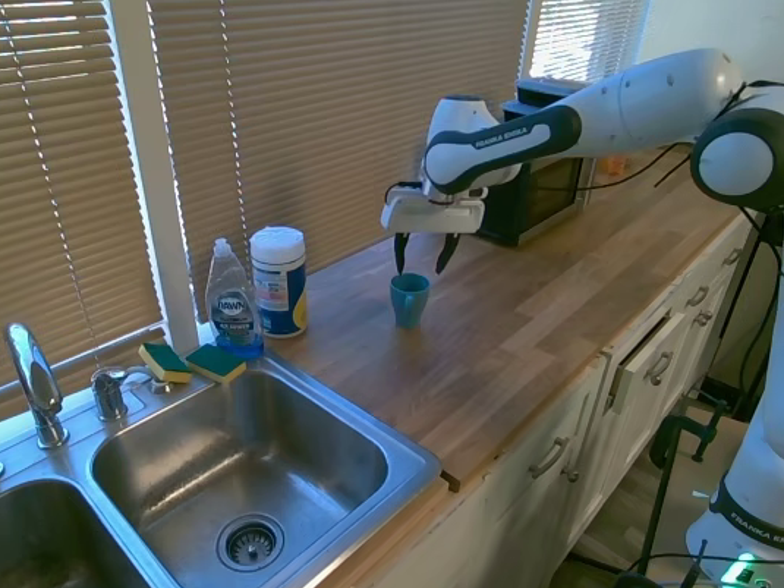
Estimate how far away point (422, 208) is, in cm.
109.5
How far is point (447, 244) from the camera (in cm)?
115.8
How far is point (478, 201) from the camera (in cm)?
110.1
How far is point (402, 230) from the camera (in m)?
1.110
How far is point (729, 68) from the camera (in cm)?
67.7
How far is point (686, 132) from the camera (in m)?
0.723
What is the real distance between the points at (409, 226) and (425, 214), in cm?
3.7
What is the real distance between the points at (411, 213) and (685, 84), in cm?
48.9
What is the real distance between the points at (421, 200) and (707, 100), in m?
0.482
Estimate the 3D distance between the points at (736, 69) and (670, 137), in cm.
9.4
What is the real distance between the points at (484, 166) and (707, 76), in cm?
28.7
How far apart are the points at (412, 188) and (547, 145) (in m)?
0.313
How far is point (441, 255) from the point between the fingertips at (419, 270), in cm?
5.2
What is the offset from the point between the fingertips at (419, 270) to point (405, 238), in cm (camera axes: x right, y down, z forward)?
-3.8, -5.8, -6.4
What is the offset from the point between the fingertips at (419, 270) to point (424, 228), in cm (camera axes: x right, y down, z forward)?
-0.4, -7.7, -7.6
